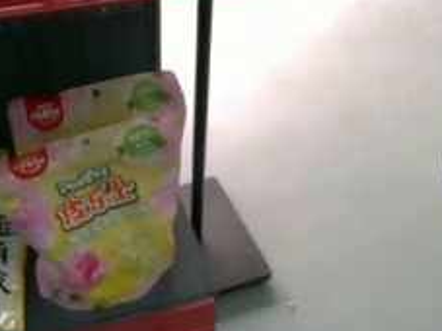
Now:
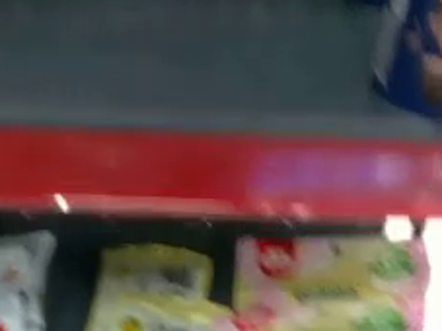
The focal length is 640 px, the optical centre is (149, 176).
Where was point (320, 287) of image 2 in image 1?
[87, 127]
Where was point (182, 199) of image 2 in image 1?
out of view
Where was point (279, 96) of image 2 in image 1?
out of view
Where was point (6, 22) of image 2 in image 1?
out of view
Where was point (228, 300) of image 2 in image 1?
hidden
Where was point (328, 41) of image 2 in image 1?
out of view
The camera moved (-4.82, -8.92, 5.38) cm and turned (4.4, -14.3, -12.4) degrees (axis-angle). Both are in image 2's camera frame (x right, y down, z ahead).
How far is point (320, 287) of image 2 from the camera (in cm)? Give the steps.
Same point in image 1: (87, 127)
Lens distortion: small
With the camera's turn undone = (87, 127) rotated by (-4.4, 14.3, 12.4) degrees = (253, 181)
Disparity in y = 181 − 287 = -106 px
Pixels from centre = 181 − 176 = 5 px
Depth = (focal length × move down − pixels from centre × move ahead) / disparity = (640 × (-8.92) − 5 × 5.38) / (-106) = (-5708.8 − 26.9) / (-106) = -5735.7 / (-106) = 54.1 cm
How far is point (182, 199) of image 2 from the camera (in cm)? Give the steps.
Same point in image 1: out of view, so can't triangulate
Depth by eye ≈ 32.3 cm
